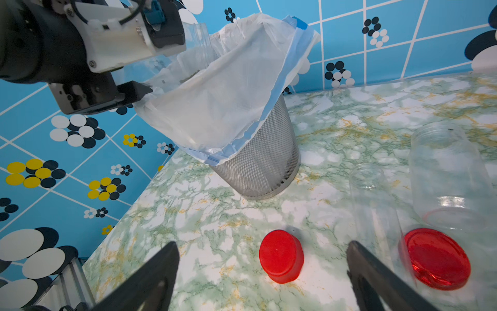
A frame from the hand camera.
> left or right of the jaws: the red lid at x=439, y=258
That's right.
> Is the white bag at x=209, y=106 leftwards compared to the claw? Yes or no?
Yes
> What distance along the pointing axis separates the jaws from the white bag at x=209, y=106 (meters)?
Still 0.141 meters.
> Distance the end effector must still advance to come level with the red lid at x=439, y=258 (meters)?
About 0.077 meters along the axis.
